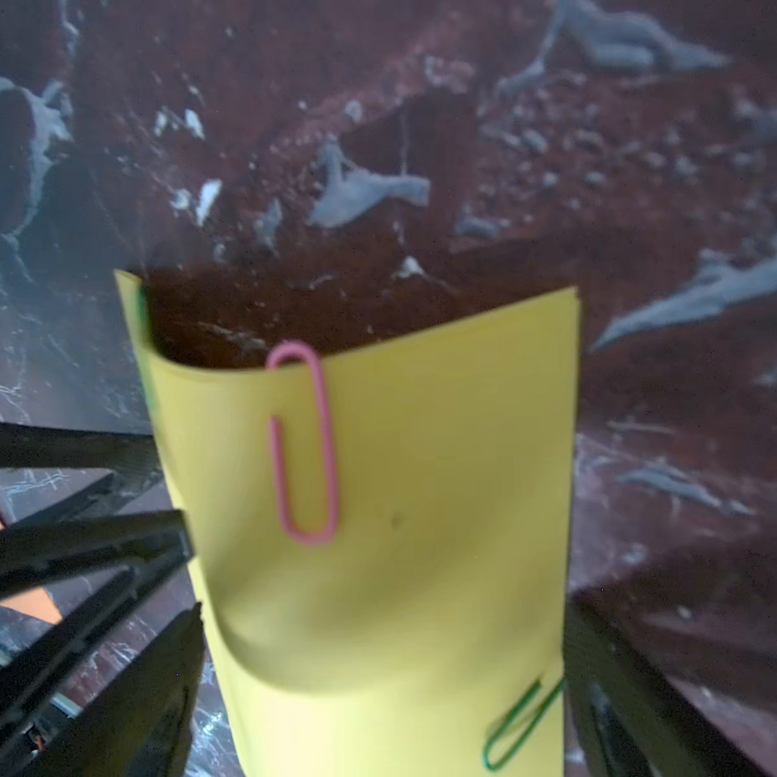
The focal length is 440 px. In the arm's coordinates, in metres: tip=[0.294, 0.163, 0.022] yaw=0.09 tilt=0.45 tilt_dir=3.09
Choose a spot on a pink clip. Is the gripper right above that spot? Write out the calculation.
Pink clip: at (292, 349)
Going straight down, the gripper lands at: (418, 566)
Error right in the image ≈ -0.033 m
Error up in the image ≈ 0.051 m
Image right, in the arm's axes = (cos(yaw), sin(yaw)) = (cos(0.09), sin(0.09)) = (0.996, 0.090)
Image up, in the arm's axes = (-sin(yaw), cos(yaw)) = (-0.090, 0.996)
Move = error right · image right + error up · image up = -0.033 · (0.996, 0.090) + 0.051 · (-0.090, 0.996) = (-0.037, 0.048) m
New position = tip + move = (0.294, 0.163) + (-0.037, 0.048) = (0.257, 0.211) m
Length of the move = √((-0.037)² + 0.048²) = 0.061 m
Lined up (within 0.02 m)? 0.061 ≥ 0.02, so no
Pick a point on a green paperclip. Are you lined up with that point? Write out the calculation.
Green paperclip: at (559, 686)
Going straight down, the gripper lands at: (418, 566)
Error right in the image ≈ 0.036 m
Error up in the image ≈ -0.018 m
Image right, in the arm's axes = (cos(yaw), sin(yaw)) = (cos(0.09), sin(0.09)) = (0.996, 0.090)
Image up, in the arm's axes = (-sin(yaw), cos(yaw)) = (-0.090, 0.996)
Move = error right · image right + error up · image up = 0.036 · (0.996, 0.090) + (-0.018) · (-0.090, 0.996) = (0.037, -0.015) m
New position = tip + move = (0.294, 0.163) + (0.037, -0.015) = (0.331, 0.148) m
Length of the move = √(0.037² + (-0.015)²) = 0.040 m
Lined up (within 0.02 m)? 0.040 ≥ 0.02, so no
